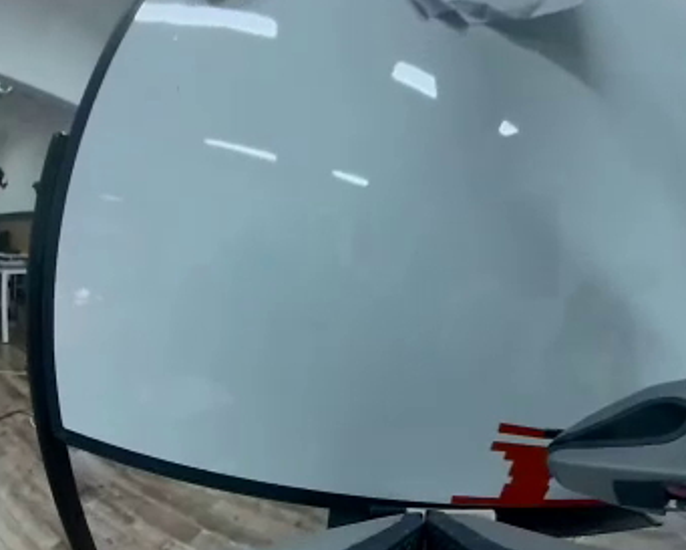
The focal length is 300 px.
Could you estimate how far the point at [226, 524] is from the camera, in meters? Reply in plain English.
From the viewpoint of this photo, the point at [226, 524] is 0.949 m away.

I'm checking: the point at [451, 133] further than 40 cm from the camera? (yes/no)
No.

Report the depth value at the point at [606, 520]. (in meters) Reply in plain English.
The depth of the point at [606, 520] is 0.212 m.

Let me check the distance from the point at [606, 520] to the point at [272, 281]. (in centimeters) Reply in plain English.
The actual distance between the point at [606, 520] and the point at [272, 281] is close to 50.4 cm.

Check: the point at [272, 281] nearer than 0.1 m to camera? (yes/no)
No.

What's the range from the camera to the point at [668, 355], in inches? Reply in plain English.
The estimated depth of the point at [668, 355] from the camera is 9.3 in.

